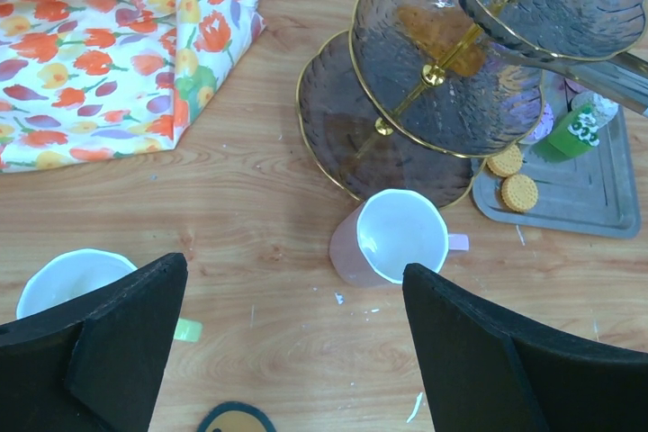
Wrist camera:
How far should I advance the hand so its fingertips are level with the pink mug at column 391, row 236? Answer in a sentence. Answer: The gripper's remaining advance to be level with the pink mug at column 391, row 236 is 155 millimetres.
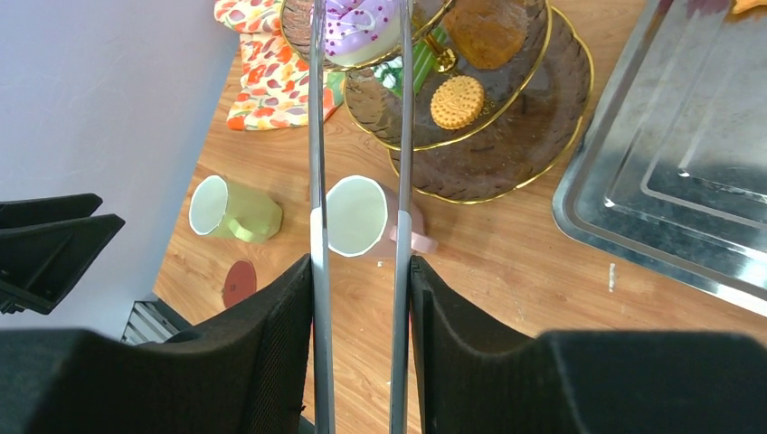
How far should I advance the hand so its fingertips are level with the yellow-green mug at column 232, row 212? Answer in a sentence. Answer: The gripper's remaining advance to be level with the yellow-green mug at column 232, row 212 is 250 millimetres.
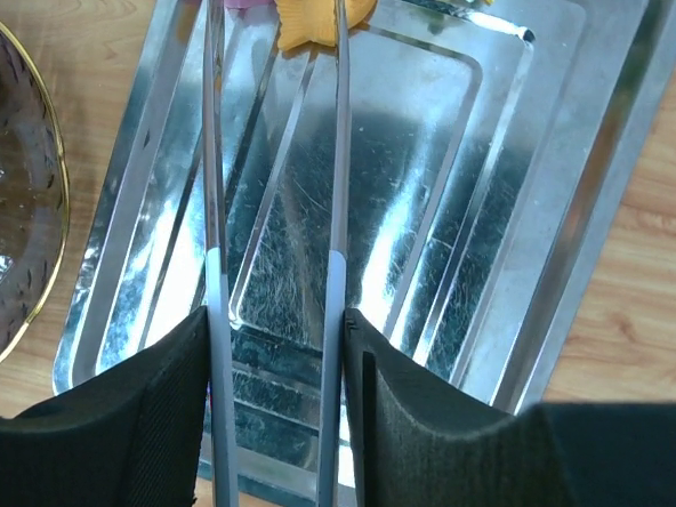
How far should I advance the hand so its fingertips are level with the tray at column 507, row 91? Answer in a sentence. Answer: The gripper's remaining advance to be level with the tray at column 507, row 91 is 149 millimetres.
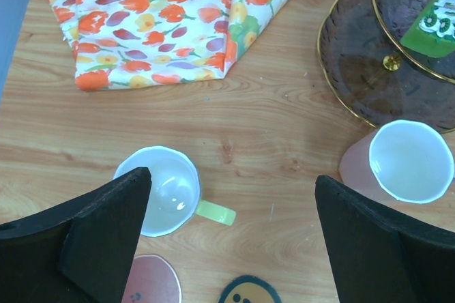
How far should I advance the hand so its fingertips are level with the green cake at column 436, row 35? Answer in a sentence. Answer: The gripper's remaining advance to be level with the green cake at column 436, row 35 is 184 millimetres.
